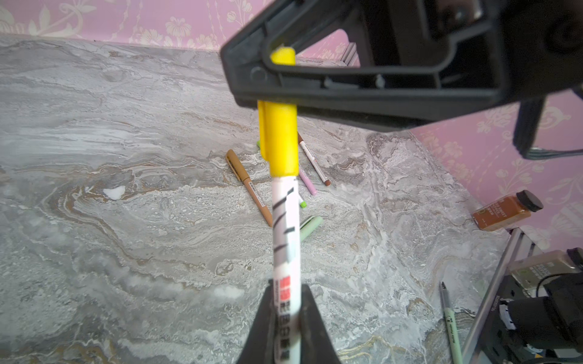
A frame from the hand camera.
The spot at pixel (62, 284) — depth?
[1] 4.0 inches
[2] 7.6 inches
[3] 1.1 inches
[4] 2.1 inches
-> 2
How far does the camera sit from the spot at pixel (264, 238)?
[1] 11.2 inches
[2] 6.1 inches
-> 1
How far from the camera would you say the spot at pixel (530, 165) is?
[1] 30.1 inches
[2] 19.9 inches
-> 2
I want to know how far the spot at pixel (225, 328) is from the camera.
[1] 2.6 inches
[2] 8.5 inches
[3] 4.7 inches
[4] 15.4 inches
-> 2
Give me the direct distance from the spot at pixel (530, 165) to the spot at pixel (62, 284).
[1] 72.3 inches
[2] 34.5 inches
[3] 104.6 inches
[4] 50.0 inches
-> 2
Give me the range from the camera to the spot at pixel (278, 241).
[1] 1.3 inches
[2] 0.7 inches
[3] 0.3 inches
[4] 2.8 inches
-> 4
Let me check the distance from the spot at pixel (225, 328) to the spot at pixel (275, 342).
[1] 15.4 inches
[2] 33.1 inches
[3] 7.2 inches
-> 3
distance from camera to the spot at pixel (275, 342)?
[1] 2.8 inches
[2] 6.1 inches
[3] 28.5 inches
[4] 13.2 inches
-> 1
